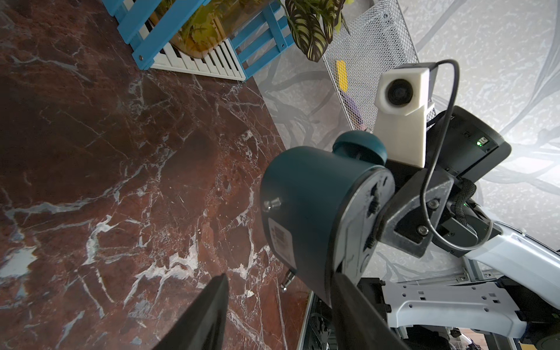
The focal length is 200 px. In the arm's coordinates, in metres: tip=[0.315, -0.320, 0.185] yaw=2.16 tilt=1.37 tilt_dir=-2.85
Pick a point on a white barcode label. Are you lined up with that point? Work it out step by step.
White barcode label: pixel (281, 236)
Going straight down, the gripper lands at: (113, 320)
Gap right in the picture ≈ 0.004 m
Gap up in the picture ≈ 0.026 m
Picture right, in the arm's axes = (cos(yaw), sin(yaw)) = (cos(2.16), sin(2.16)) = (-0.556, 0.831)
Picture up, in the arm's axes = (-sin(yaw), cos(yaw)) = (-0.831, -0.556)
Move = gap right × picture right + gap up × picture up = 0.004 × (-0.556, 0.831) + 0.026 × (-0.831, -0.556) = (-0.024, -0.011) m
Goal = tip + move = (0.315, -0.320) + (-0.024, -0.011) = (0.291, -0.331) m
Distance to move = √((-0.024)² + (-0.011)²) = 0.026 m
Lined up (within 0.02 m)? 0.026 ≥ 0.02, so no
